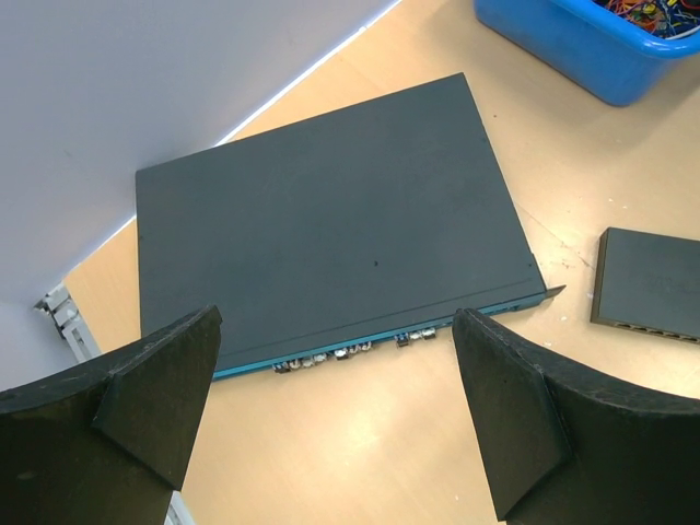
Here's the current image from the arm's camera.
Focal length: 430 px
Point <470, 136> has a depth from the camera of 0.485 m.
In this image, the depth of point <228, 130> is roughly 0.607 m.
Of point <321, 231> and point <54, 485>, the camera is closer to point <54, 485>.
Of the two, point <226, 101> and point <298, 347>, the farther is point <226, 101>.
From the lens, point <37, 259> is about 0.546 m away.
